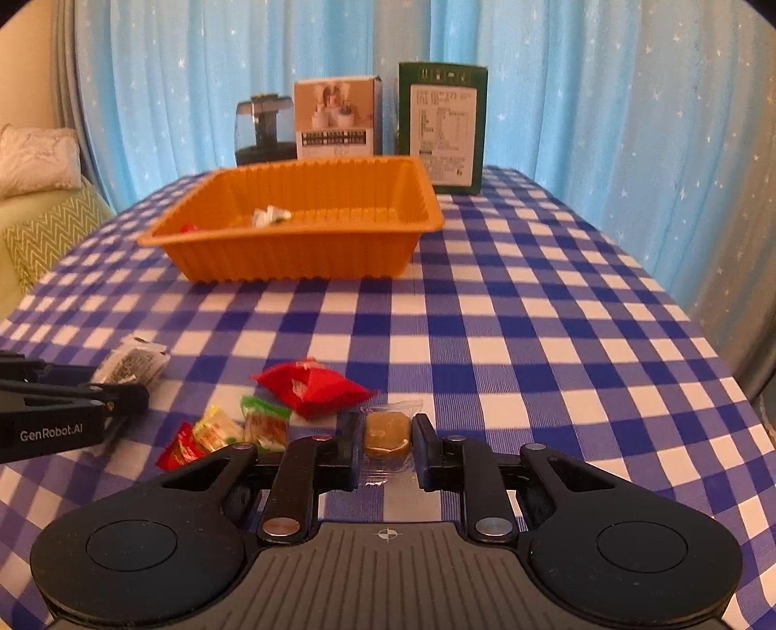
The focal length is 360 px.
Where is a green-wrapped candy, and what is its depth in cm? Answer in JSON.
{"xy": [265, 422], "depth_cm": 17.7}
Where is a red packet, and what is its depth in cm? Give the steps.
Position in the image: (311, 388)
Edges: (298, 415), (324, 366)
Size in the image = sqrt((324 - 298)**2 + (415 - 366)**2) = 55 px
Actual size ~ 2.9 cm
Distance = focal length * actual size / size in the image = 360 * 2.9 / 55 = 19.0 cm
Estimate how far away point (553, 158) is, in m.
0.726
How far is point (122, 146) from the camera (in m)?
0.973
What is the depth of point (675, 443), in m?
0.174
